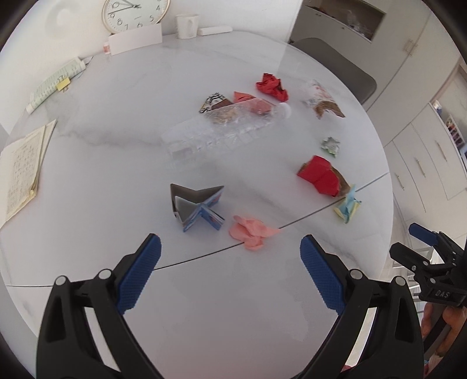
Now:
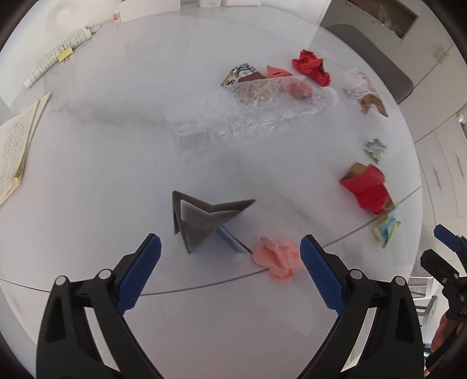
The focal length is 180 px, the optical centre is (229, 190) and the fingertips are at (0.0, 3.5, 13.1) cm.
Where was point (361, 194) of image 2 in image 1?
[316, 182]
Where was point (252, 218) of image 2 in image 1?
[227, 205]
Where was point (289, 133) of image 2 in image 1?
[252, 142]
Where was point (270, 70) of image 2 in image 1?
[236, 95]
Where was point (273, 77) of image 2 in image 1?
[238, 102]
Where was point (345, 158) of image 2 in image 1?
[302, 155]
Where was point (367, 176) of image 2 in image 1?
[315, 165]
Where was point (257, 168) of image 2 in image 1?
[228, 170]
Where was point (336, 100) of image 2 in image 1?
[289, 112]
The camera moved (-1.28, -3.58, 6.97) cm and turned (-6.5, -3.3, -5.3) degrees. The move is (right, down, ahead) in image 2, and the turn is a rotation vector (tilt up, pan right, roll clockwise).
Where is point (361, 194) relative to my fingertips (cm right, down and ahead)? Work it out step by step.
Same point in image 1: (316, 182)
Lens distortion: too large to triangulate
Depth by eye ≈ 19.3 cm
Right of the camera ≈ 17.6 cm
Down from the camera ≈ 0.5 cm
From the fingertips = (right, down, depth) − fingertips = (17.6, 0.5, 19.3) − (0.0, 3.5, 13.1) = (17.6, -3.0, 6.2) cm
Between the fingers? no
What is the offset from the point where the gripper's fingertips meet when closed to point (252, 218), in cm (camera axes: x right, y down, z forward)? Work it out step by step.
Same point in image 1: (227, 205)
Lens distortion: small
Without the rotation = (227, 205) rotated by (6.5, 3.3, 5.3) degrees = (237, 185)
Disparity in y = 185 − 218 = -33 px
Pixels from centre = 185 − 190 = -5 px
Depth = (focal length × move down − pixels from centre × move ahead) / disparity = (180 × (-3.58) − (-5) × 6.97) / (-33) = (-644.4 − (-34.85)) / (-33) = -609.55 / (-33) = 18.5 cm
Right of the camera = (x − centre x) × depth / focal length = (252 − 229) × 18.5 / 180 = 2.4 cm
Down from the camera = (y − centre y) × depth / focal length = (218 − 190) × 18.5 / 180 = 2.9 cm
From the fingertips = (right, down, depth) − fingertips = (2.4, 2.9, 18.5) − (0.0, 3.5, 13.1) = (2.4, -0.6, 5.4) cm
Between the fingers? no
